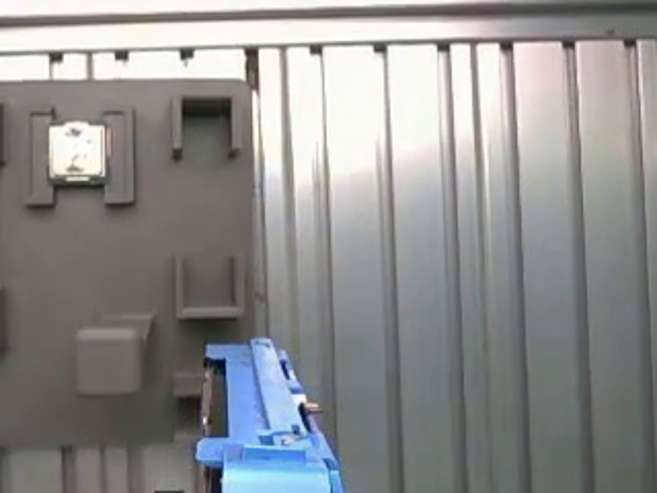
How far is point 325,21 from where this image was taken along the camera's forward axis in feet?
1.66

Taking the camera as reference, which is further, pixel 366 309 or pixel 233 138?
pixel 366 309

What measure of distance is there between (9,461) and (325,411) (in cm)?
19.4

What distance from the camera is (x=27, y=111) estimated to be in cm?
46.2

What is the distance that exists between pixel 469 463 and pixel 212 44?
304 millimetres

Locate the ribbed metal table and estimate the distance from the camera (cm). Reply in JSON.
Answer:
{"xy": [547, 286], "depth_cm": 53.0}

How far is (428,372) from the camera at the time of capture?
1.698ft

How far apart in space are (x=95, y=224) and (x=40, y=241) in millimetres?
34

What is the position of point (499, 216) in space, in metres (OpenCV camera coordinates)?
(0.105, -0.019, 0.525)

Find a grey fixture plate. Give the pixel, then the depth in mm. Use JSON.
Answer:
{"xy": [76, 257], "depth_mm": 469}

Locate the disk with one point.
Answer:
(261, 420)

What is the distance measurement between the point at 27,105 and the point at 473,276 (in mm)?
292

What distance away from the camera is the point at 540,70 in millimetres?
528

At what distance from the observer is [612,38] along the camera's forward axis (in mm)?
534

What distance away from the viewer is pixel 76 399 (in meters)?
0.47

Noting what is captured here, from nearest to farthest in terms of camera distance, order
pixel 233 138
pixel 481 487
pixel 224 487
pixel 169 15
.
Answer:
pixel 224 487 < pixel 233 138 < pixel 169 15 < pixel 481 487

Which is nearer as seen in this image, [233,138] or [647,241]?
[233,138]

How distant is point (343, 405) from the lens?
50.9cm

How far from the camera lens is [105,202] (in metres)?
0.47

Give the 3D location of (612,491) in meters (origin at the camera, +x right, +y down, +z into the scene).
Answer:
(0.176, 0.153, 0.538)
